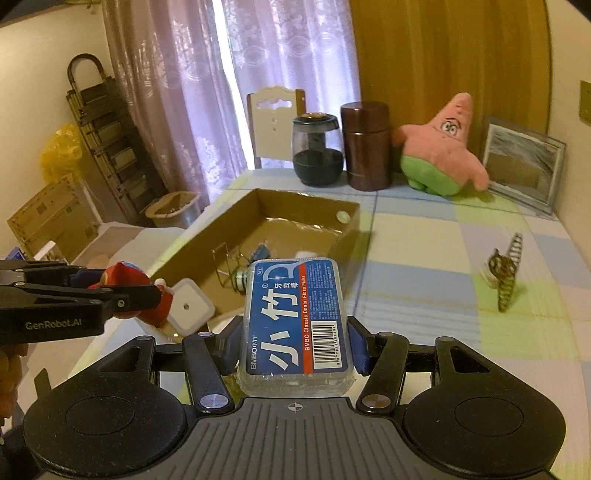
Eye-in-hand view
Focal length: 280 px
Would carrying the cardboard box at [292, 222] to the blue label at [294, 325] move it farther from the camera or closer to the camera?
closer

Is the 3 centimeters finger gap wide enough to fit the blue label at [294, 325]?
no

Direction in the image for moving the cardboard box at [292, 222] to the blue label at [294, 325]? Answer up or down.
down

